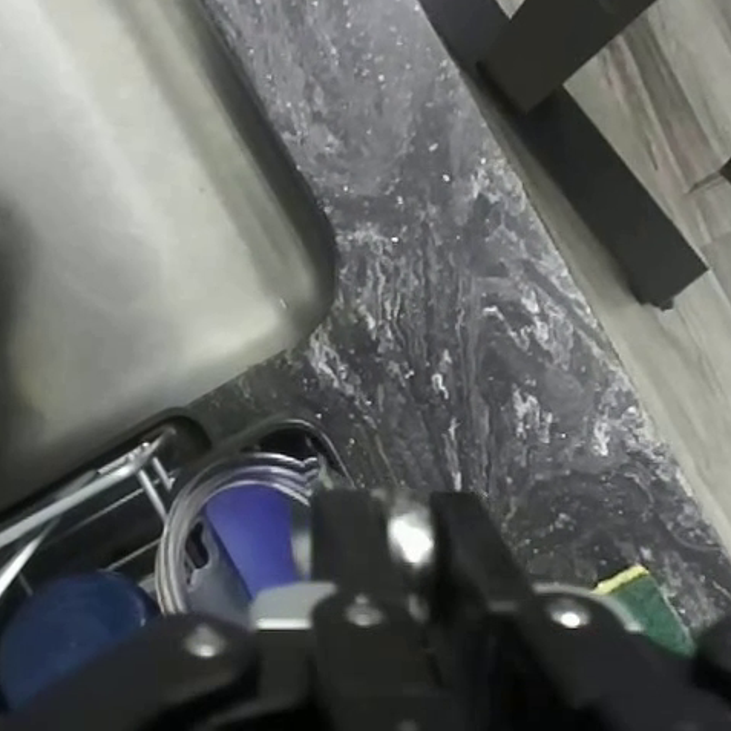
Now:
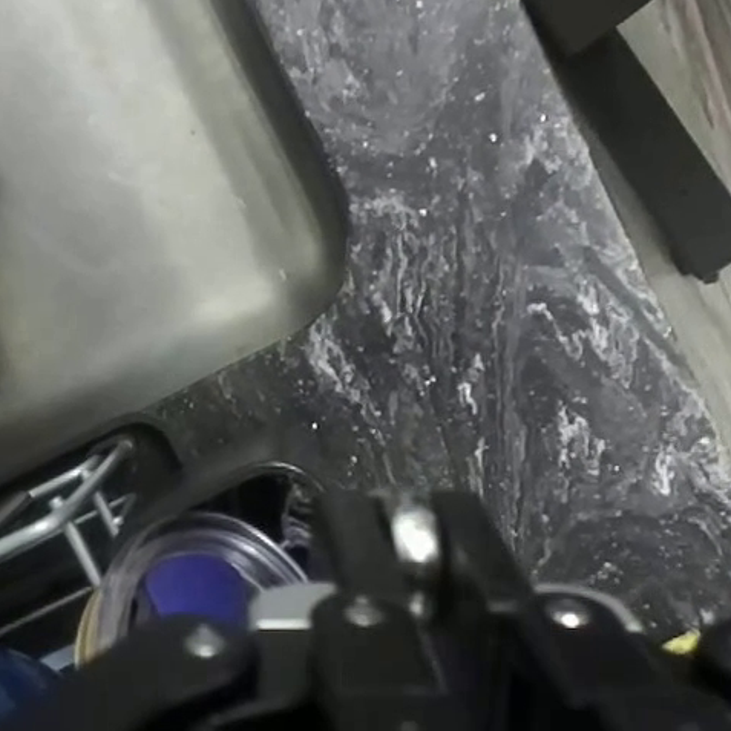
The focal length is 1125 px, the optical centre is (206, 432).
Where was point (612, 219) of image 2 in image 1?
[543, 237]
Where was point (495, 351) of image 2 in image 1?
[460, 347]
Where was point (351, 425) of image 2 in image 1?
[348, 413]
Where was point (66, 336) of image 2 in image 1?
[101, 367]
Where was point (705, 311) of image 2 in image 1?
[665, 336]
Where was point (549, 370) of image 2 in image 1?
[503, 359]
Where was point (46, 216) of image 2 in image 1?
[80, 267]
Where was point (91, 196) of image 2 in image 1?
[117, 248]
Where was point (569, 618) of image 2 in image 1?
on the gripper
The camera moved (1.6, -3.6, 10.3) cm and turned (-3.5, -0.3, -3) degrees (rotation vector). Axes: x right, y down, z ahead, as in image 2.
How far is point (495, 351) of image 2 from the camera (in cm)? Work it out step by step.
In image 1: (460, 347)
Lens distortion: small
Without the rotation = (460, 347) rotated by (3.5, 0.3, 3) degrees = (474, 291)
Parallax in y = 291 - 351 = -60 px
Pixels from centre = 291 - 432 = -141 px
Depth = (focal length * move down - pixels from centre * move ahead) / parallax = (1125 * (-3.6) - (-141) * 10.3) / (-60) = (-4050 - (-1452.3)) / (-60) = -2597.7 / (-60) = 43.3 cm
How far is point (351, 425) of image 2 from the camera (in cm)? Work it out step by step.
In image 1: (348, 413)
Lens distortion: small
Without the rotation = (348, 413) rotated by (3.5, 0.3, 3) degrees = (357, 352)
Parallax in y = 352 - 425 = -73 px
Pixels from centre = 352 - 432 = -80 px
Depth = (focal length * move down - pixels from centre * move ahead) / parallax = (1125 * (-3.6) - (-80) * 10.3) / (-73) = (-4050 - (-824)) / (-73) = -3226 / (-73) = 44.2 cm
